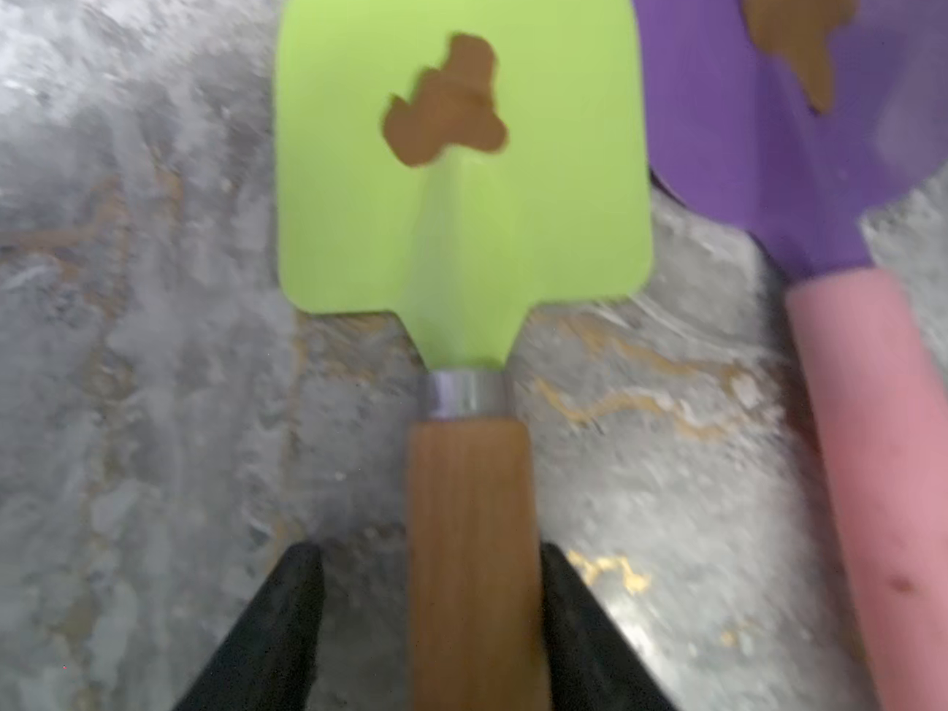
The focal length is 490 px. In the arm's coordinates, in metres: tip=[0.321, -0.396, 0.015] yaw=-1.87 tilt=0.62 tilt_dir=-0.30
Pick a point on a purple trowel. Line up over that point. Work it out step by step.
Purple trowel: pixel (784, 171)
Where the gripper would land: (431, 570)
Gap right in the image ≈ 0.073 m
Gap up in the image ≈ 0.075 m
Image right, in the arm's axes = (cos(yaw), sin(yaw)) = (cos(-1.87), sin(-1.87)) = (-0.295, -0.956)
Image up, in the arm's axes = (-sin(yaw), cos(yaw)) = (0.956, -0.295)
Move = gap right × image right + gap up × image up = 0.073 × (-0.295, -0.956) + 0.075 × (0.956, -0.295) = (0.050, -0.092) m
Goal = tip + move = (0.321, -0.396) + (0.050, -0.092) = (0.371, -0.488) m
Distance to move = √(0.050² + (-0.092)²) = 0.105 m
Lined up already (within 0.02 m)? 0.105 ≥ 0.02, so no
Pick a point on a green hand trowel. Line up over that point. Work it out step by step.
Green hand trowel: pixel (467, 239)
Where the gripper would land: (431, 570)
Gap right in the image ≈ 0.006 m
Gap up in the image ≈ 0.061 m
Image right, in the arm's axes = (cos(yaw), sin(yaw)) = (cos(-1.87), sin(-1.87)) = (-0.295, -0.956)
Image up, in the arm's axes = (-sin(yaw), cos(yaw)) = (0.956, -0.295)
Move = gap right × image right + gap up × image up = 0.006 × (-0.295, -0.956) + 0.061 × (0.956, -0.295) = (0.057, -0.024) m
Goal = tip + move = (0.321, -0.396) + (0.057, -0.024) = (0.378, -0.420) m
Distance to move = √(0.057² + (-0.024)²) = 0.062 m
Lined up already (within 0.02 m)? 0.062 ≥ 0.02, so no
